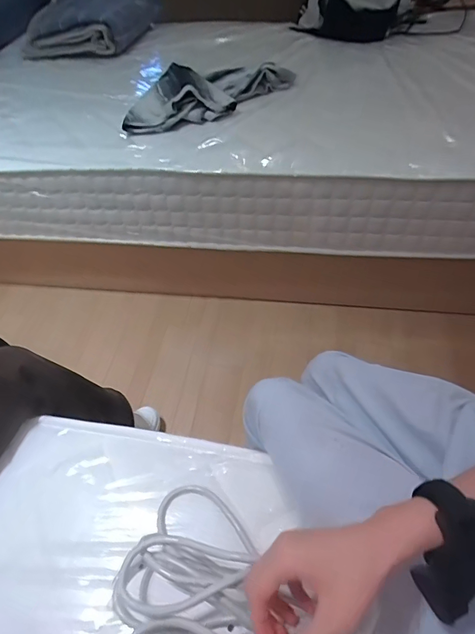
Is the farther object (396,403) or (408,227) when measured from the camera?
(408,227)

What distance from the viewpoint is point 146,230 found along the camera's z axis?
44.70 inches

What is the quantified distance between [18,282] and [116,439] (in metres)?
1.159

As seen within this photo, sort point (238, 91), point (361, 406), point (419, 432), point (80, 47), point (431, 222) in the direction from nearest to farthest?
1. point (419, 432)
2. point (361, 406)
3. point (431, 222)
4. point (238, 91)
5. point (80, 47)

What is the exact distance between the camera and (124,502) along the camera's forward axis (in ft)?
1.610

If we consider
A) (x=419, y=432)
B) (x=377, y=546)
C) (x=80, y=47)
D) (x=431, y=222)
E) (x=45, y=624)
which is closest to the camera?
(x=377, y=546)

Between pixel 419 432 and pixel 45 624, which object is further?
pixel 419 432

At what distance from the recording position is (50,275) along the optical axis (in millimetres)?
1375

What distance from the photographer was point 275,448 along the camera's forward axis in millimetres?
503

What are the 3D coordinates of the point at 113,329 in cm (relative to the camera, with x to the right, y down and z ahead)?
(-41.9, 4.4, 134.0)

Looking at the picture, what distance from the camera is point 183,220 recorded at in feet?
3.593

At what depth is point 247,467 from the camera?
0.524m

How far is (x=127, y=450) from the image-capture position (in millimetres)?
538

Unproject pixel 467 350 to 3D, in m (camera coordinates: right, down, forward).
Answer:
(0.744, 0.108, 1.284)

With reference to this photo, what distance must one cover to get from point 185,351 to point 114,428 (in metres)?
0.807

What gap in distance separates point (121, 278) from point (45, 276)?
0.956 ft

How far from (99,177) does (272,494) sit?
0.901m

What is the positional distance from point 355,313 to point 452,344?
12.93 inches

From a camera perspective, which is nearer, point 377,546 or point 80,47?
point 377,546

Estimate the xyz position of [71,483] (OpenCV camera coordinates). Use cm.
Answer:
(-21.5, 21.5, 51.2)

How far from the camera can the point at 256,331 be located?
1.356m

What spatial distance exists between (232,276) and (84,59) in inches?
41.11

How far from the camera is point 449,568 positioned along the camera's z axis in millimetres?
324
